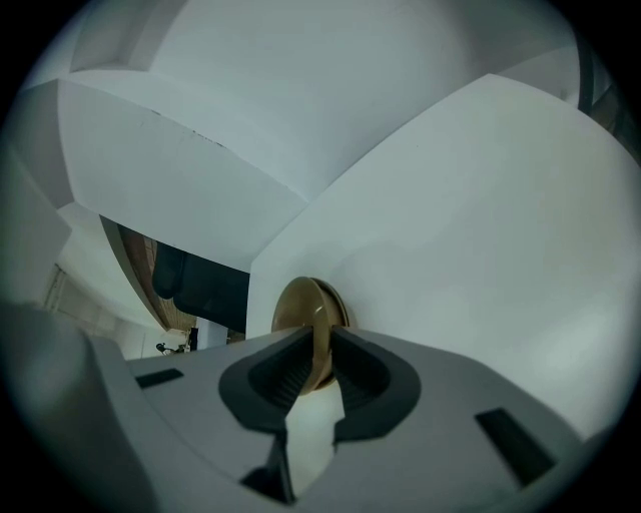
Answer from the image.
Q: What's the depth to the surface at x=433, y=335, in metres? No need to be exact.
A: approximately 0.11 m
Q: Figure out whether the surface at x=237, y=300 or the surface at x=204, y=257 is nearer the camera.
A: the surface at x=204, y=257
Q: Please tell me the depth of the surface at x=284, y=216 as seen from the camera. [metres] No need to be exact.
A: approximately 0.36 m
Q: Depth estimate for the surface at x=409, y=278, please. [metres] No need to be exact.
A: approximately 0.15 m
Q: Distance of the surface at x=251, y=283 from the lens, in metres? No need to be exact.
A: approximately 0.43 m
